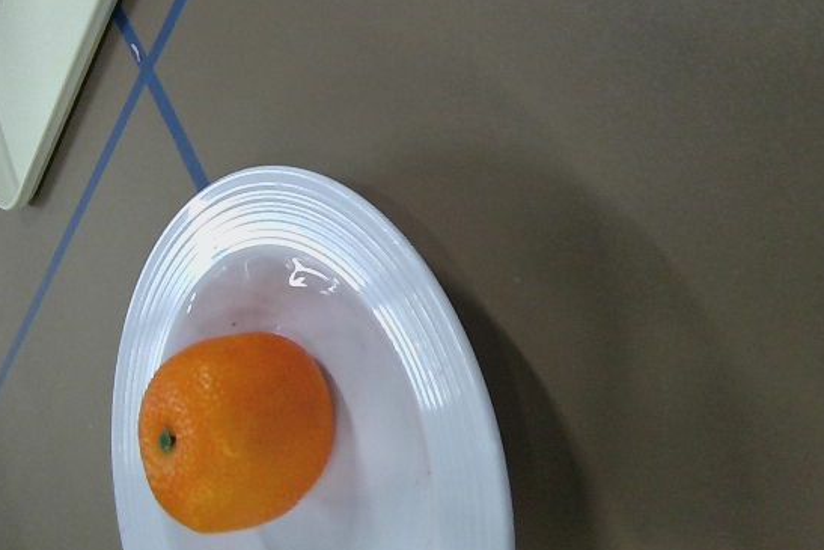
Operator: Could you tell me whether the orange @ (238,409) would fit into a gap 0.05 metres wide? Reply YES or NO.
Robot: NO
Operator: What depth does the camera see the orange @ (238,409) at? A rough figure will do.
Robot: 0.23 metres
